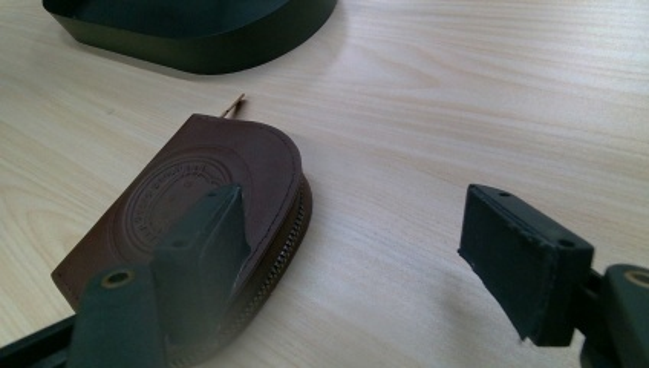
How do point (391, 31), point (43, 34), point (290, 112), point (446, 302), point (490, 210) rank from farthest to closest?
point (43, 34) → point (391, 31) → point (290, 112) → point (446, 302) → point (490, 210)

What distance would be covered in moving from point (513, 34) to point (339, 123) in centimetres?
11.5

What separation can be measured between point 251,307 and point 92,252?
0.235 ft

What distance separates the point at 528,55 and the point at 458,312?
0.476 feet

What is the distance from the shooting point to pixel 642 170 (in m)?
0.14

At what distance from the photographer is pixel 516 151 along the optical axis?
15.3cm

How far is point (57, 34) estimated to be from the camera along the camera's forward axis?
1.064ft

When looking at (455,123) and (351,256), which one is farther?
(455,123)

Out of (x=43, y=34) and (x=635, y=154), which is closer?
(x=635, y=154)

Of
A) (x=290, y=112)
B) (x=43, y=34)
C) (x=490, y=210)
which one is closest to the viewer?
(x=490, y=210)

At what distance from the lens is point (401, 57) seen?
201mm

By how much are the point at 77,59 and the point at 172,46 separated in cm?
13.4

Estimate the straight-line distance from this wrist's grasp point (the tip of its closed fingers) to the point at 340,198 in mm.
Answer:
47

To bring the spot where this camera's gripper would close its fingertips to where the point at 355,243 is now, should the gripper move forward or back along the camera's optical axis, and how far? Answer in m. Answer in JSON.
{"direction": "forward", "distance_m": 0.034}

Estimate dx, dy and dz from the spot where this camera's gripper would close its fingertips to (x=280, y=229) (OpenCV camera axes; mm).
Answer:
(-26, 11, 17)

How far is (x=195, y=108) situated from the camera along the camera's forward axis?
217 millimetres

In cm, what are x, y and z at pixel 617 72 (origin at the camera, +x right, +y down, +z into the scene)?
(14.5, -5.5, 16.3)

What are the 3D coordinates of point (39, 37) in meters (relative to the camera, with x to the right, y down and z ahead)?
(-0.285, -0.146, 0.331)

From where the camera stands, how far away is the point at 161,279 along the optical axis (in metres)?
0.06

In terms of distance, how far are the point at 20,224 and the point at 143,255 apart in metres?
0.13

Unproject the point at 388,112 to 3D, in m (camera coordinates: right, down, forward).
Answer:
(0.035, -0.038, 0.181)

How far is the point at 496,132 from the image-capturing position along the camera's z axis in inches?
6.31

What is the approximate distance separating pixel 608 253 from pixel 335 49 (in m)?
0.18

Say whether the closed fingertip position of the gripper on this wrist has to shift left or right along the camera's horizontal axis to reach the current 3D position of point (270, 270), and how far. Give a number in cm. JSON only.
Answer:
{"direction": "left", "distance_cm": 3.0}

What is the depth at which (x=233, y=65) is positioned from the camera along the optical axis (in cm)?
22.4

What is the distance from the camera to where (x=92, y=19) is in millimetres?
328
